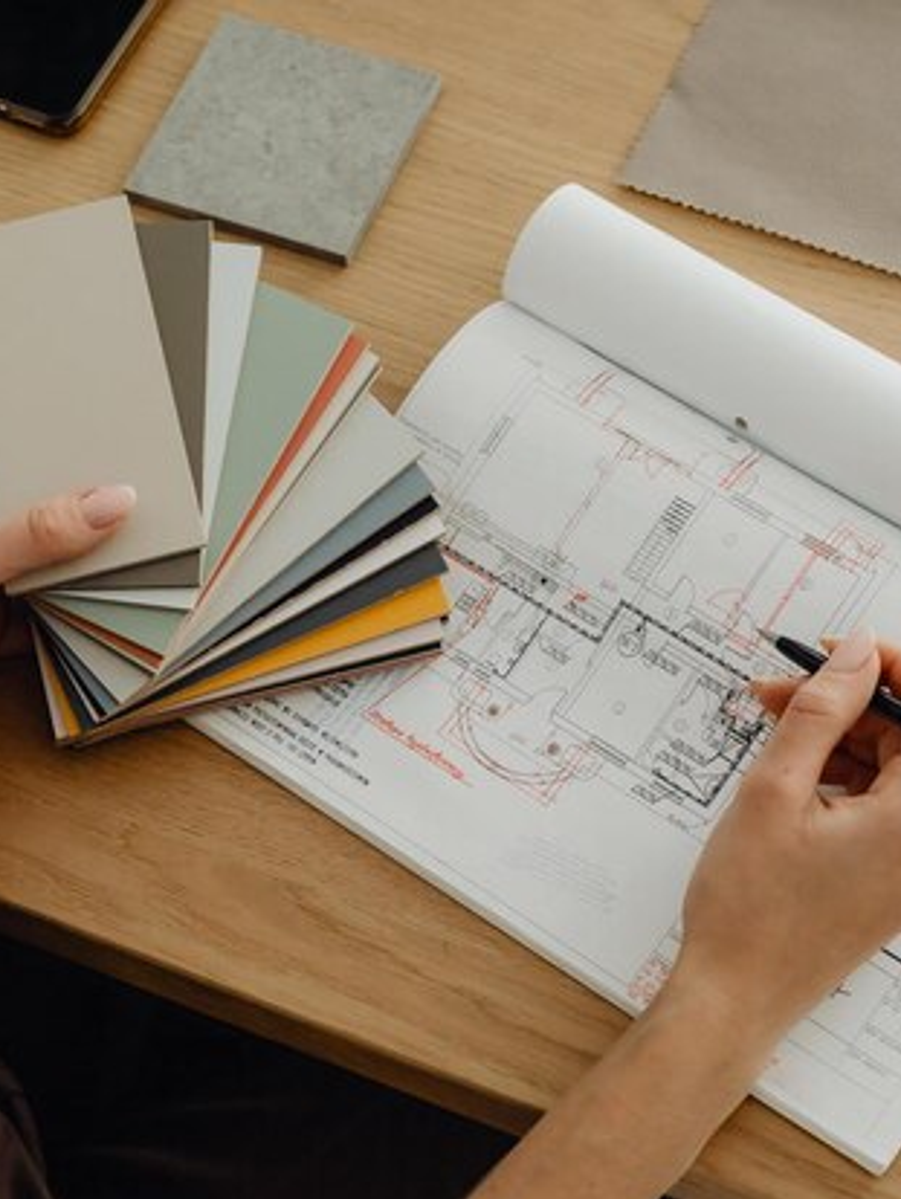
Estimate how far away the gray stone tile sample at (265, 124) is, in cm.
105.2
